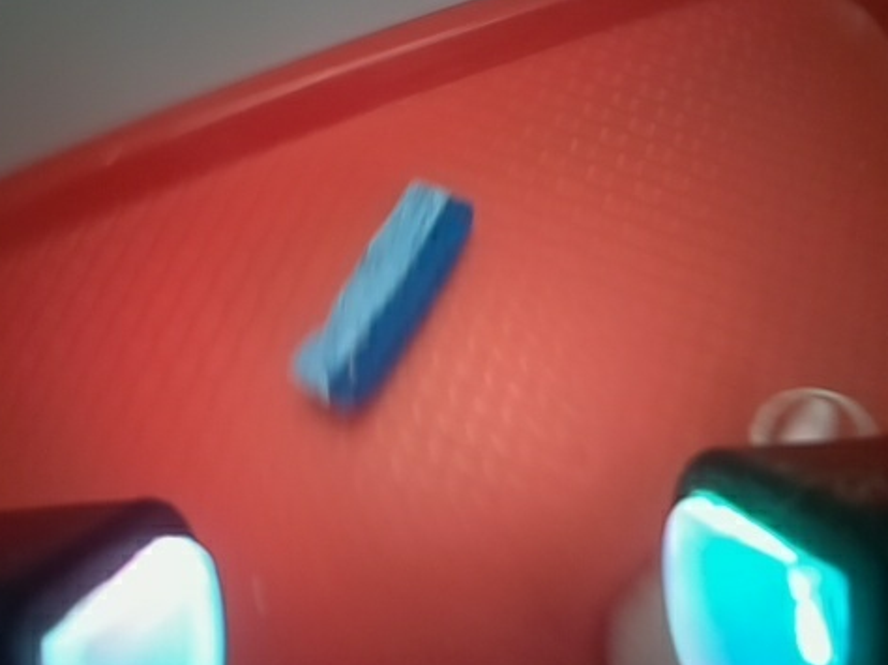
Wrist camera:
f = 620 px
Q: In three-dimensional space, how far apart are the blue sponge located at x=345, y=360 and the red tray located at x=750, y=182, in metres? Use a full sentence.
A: The blue sponge located at x=345, y=360 and the red tray located at x=750, y=182 are 0.151 m apart.
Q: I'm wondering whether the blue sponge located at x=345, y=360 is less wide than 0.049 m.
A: Yes
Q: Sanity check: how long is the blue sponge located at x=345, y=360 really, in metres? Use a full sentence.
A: The real-world length of the blue sponge located at x=345, y=360 comes to approximately 0.073 m.
